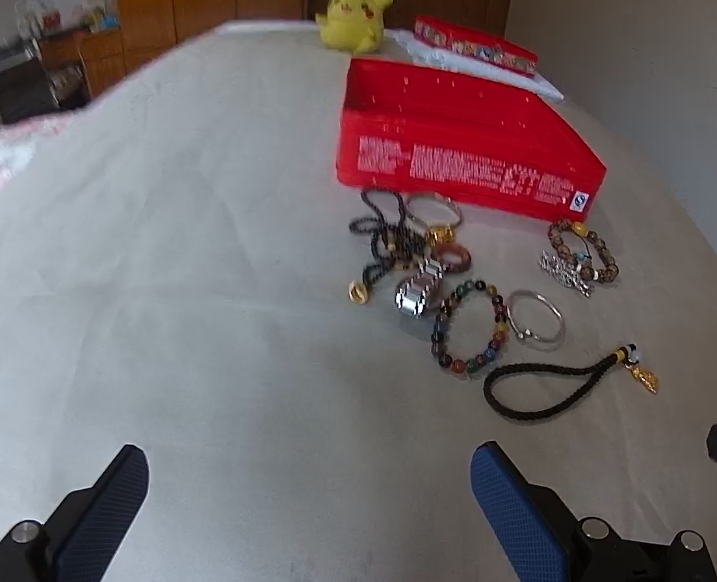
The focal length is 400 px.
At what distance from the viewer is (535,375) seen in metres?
0.22

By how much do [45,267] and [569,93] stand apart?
213.1cm

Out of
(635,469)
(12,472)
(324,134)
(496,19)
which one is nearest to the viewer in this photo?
(12,472)

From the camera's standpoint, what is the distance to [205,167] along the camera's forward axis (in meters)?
0.34

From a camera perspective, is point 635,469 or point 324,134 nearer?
point 635,469

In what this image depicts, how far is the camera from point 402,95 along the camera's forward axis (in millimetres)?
481

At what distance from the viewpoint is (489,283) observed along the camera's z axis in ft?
0.89

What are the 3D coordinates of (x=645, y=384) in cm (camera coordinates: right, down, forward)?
(20.7, 5.9, 22.4)

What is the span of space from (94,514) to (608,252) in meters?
0.39

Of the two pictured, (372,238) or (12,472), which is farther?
(372,238)

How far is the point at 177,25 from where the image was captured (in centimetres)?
173.8

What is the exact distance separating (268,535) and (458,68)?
0.85 meters

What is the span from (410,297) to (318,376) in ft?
0.23

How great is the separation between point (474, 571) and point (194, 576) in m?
0.12

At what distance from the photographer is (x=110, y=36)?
1.68 meters

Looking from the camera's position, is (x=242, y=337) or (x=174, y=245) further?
(x=174, y=245)

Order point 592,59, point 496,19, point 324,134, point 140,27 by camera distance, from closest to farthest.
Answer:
1. point 324,134
2. point 592,59
3. point 140,27
4. point 496,19

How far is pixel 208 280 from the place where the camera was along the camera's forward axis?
237mm

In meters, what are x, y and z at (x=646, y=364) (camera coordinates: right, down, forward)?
(0.219, 0.047, 0.239)

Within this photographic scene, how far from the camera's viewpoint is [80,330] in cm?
19.8

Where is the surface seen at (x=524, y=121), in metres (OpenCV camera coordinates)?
(0.233, -0.235, 0.481)

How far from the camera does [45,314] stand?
0.20 metres

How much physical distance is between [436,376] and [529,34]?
8.526 ft
